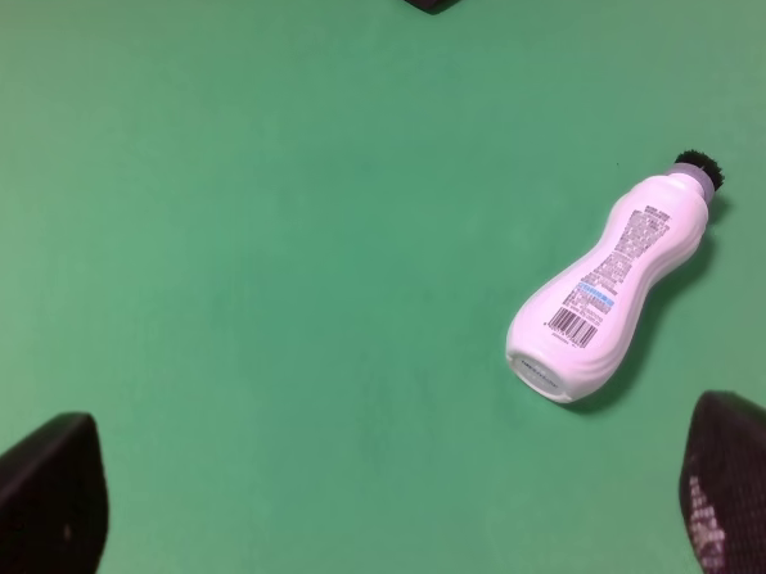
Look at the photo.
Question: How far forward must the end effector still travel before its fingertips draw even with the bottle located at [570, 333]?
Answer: 0.198 metres

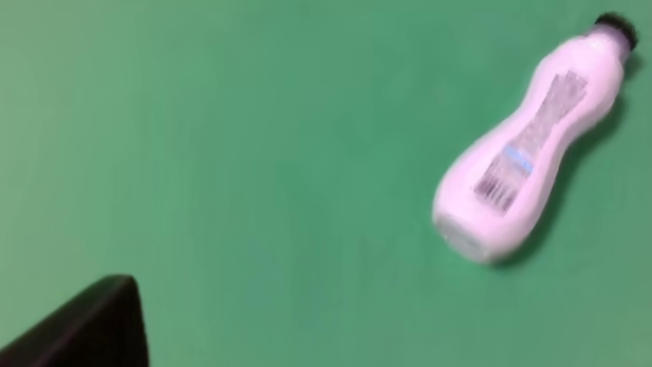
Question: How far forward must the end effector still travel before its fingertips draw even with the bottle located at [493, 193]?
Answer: 0.186 metres

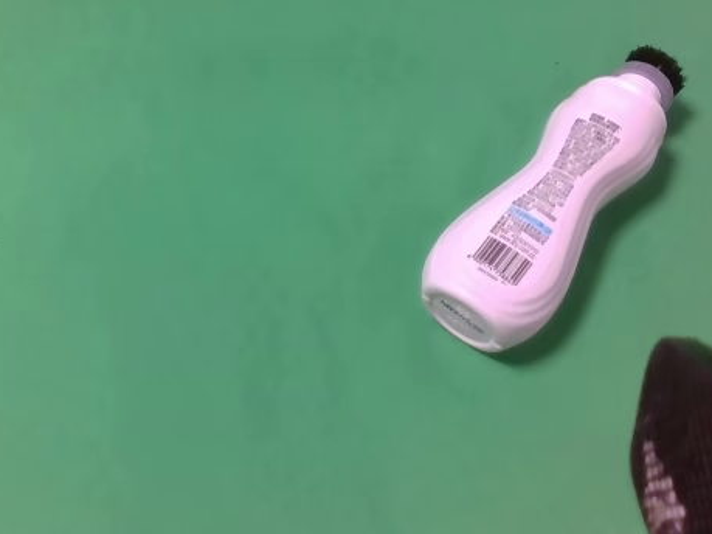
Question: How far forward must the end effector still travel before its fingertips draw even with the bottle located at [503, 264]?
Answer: 0.198 metres

